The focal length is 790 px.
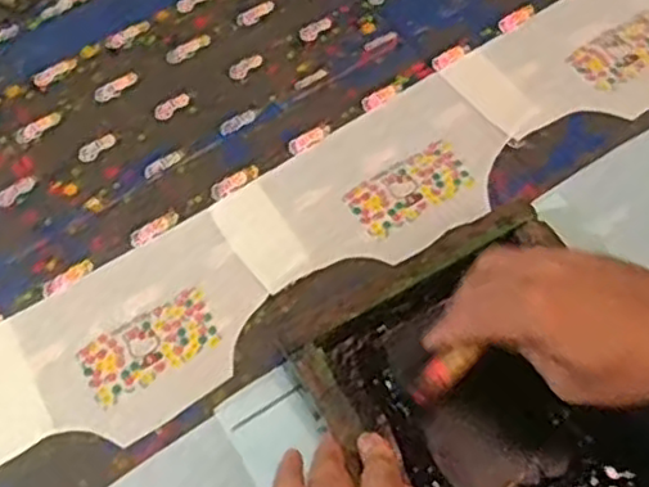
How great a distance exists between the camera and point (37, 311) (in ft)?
2.01

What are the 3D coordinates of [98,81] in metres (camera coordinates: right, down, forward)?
(-0.208, -0.149, 0.718)

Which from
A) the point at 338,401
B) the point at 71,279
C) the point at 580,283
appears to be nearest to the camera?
the point at 580,283

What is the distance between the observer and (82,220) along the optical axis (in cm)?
65.5

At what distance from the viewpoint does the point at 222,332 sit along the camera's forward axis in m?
0.60

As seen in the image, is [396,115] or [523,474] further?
[396,115]

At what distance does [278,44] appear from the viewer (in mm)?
725

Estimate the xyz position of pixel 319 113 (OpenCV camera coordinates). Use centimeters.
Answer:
(-0.4, -11.4, 68.6)

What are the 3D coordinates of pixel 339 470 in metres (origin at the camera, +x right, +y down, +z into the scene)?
(0.009, 0.132, 0.471)

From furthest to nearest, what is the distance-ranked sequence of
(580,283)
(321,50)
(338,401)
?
1. (321,50)
2. (338,401)
3. (580,283)

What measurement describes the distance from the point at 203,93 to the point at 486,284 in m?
0.35

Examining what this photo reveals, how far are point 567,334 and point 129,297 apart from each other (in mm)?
338

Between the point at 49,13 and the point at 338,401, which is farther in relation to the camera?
the point at 49,13

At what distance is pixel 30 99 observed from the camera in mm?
715

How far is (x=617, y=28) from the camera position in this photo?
0.71 metres

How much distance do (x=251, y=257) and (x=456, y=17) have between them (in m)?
0.30

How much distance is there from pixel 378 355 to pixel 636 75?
1.140 ft

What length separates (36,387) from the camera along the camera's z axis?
1.926 feet

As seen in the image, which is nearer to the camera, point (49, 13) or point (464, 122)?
point (464, 122)

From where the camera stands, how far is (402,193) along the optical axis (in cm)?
64.5

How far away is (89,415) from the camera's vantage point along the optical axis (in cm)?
57.5

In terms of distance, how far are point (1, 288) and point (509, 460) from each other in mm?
404

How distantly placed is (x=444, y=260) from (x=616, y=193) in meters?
0.17
